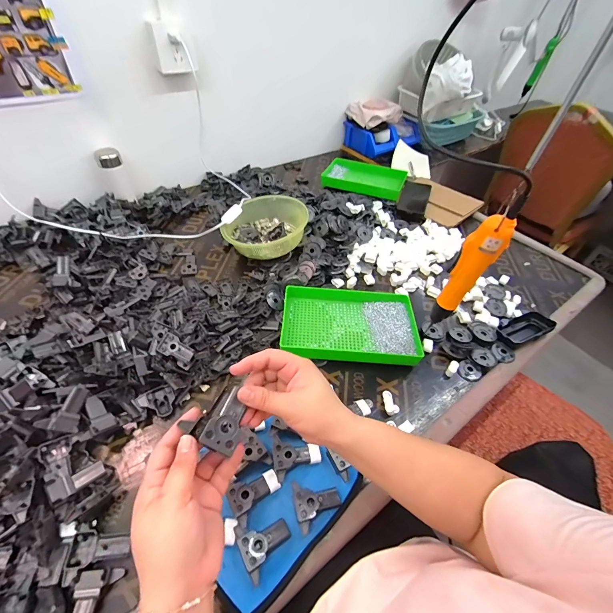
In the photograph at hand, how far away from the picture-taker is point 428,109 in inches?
42.07

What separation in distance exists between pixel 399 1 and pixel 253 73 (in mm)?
680

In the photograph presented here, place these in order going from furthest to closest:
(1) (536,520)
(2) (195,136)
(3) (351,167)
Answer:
(3) (351,167) > (2) (195,136) > (1) (536,520)

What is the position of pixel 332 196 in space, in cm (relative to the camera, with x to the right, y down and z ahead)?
(7.2, -30.9, 87.1)

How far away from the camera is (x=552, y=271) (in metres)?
0.738

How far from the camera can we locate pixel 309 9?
1.146m

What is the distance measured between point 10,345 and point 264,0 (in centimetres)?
152.3

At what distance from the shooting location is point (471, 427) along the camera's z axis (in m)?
0.753

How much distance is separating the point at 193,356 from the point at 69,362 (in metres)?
0.172

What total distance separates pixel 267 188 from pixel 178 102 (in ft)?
0.979

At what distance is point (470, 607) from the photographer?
23.0 cm

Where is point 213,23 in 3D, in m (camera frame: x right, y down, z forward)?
(-0.415, -1.266, 1.387)

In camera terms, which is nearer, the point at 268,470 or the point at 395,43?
the point at 268,470

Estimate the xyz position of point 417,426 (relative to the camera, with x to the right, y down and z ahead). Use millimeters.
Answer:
(171, 184, 477)

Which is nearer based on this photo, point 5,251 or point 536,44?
point 5,251

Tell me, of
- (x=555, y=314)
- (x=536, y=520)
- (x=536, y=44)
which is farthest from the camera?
(x=536, y=44)

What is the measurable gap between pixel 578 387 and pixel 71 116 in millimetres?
2054

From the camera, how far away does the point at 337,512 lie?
1.274 ft

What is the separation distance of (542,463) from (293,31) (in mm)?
1636

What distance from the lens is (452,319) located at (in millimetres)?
626

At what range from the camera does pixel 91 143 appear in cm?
72.9

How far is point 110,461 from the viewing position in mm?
428

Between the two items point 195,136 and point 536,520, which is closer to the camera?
point 536,520
